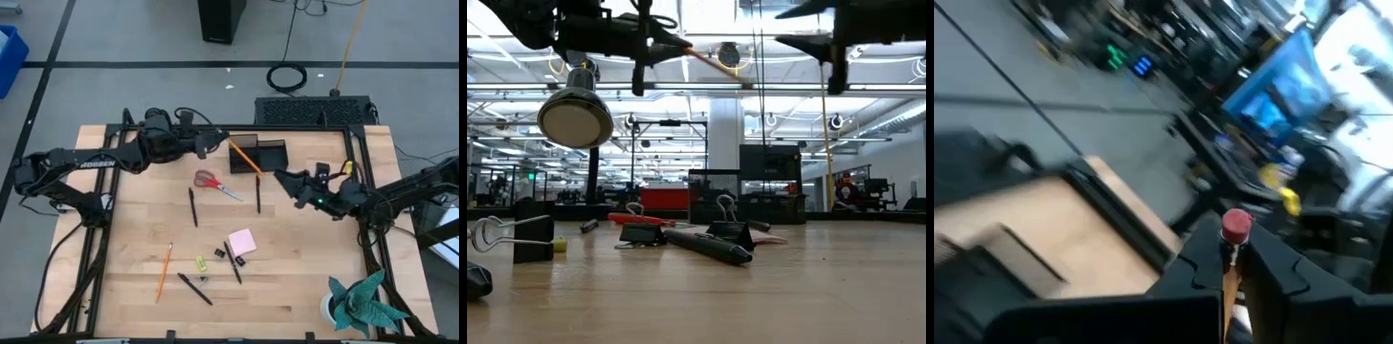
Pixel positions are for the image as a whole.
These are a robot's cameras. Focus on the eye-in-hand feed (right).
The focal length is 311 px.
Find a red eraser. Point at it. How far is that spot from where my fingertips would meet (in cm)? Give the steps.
Where the fingertips would meet: at (1229, 229), depth ≈ 11.0 cm
Red eraser: at (1234, 224), depth ≈ 8.4 cm
Forward = object depth − fingertip depth = 8.4 − 11.0 = -2.6 cm
Right of the fingertips ≈ -0.1 cm
Down from the fingertips ≈ -0.6 cm
Straight-line distance = √(forward² + right² + down²) = √((-2.6)² + (-0.1)² + (-0.6)²) = 2.7 cm
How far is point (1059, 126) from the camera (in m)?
2.54
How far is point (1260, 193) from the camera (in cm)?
118.4
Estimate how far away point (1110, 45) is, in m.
4.40
